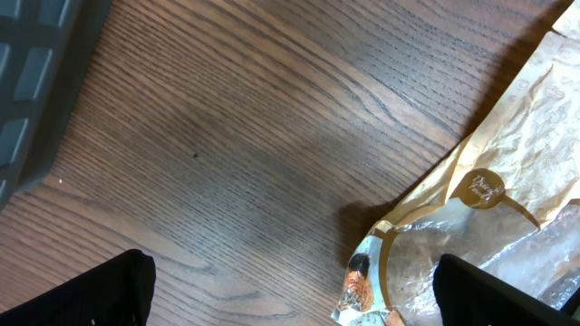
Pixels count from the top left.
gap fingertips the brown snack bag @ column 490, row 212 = 127 mm
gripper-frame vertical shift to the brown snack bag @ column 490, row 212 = down 21 mm
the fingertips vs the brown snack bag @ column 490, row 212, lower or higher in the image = lower
